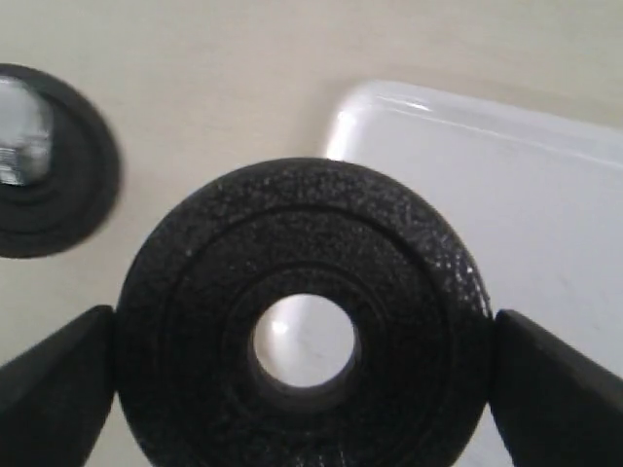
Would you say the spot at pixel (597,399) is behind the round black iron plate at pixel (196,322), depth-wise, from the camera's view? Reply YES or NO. NO
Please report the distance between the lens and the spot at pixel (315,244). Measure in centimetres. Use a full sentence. The distance between the lens and the spot at pixel (315,244) is 11.1 centimetres.
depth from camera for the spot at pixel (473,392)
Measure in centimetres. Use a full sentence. Looking through the camera, the spot at pixel (473,392) is about 11.1 centimetres away.
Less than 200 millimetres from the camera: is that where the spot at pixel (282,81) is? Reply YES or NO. NO
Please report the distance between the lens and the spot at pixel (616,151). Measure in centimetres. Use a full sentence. The spot at pixel (616,151) is at a depth of 24.0 centimetres.
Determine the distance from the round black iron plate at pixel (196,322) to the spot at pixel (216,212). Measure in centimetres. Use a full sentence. A straight line from the round black iron plate at pixel (196,322) to the spot at pixel (216,212) would be 2.6 centimetres long.
